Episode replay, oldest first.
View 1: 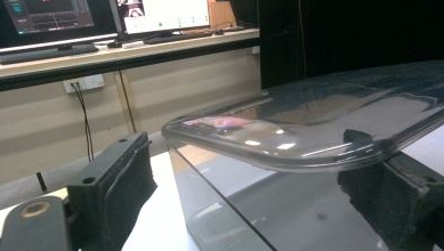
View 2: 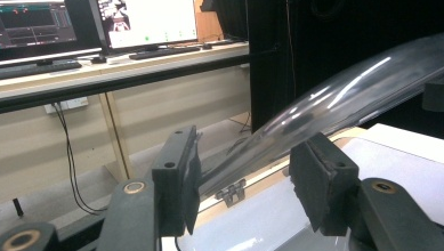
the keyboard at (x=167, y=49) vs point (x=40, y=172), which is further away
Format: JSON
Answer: {"result": "keyboard at (x=167, y=49)"}
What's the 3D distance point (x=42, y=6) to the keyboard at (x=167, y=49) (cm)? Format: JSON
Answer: {"result_cm": 67.1}
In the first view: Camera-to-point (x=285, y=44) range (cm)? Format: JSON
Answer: {"result_cm": 134.7}
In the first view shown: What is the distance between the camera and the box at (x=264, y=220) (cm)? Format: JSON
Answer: {"result_cm": 23.8}
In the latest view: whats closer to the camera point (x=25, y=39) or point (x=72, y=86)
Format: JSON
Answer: {"result": "point (x=72, y=86)"}
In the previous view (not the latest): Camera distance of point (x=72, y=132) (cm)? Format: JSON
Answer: {"result_cm": 121.3}
